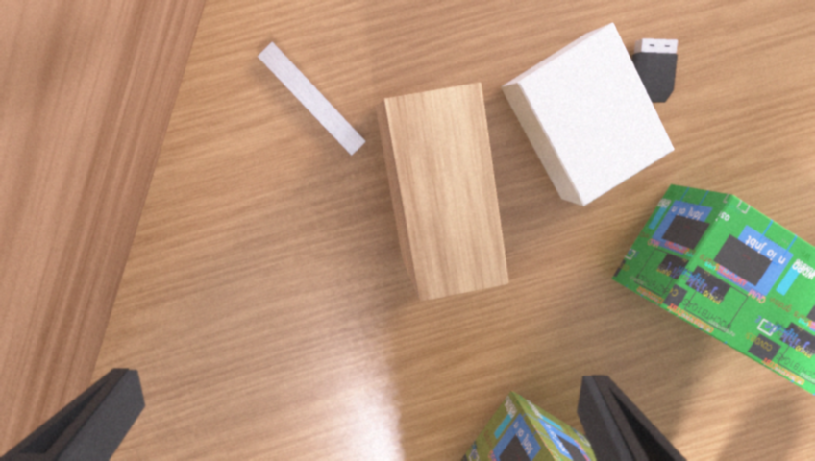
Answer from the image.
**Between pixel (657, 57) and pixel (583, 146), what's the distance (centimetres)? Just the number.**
6.4

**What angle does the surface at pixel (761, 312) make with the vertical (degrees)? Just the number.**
90

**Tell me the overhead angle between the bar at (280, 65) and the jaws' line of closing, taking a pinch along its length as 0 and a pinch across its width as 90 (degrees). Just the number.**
46

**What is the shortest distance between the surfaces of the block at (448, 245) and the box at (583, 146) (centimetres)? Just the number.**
2.7

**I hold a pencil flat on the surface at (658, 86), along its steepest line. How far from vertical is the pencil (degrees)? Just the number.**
87

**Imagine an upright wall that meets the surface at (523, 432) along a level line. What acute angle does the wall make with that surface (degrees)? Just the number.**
0

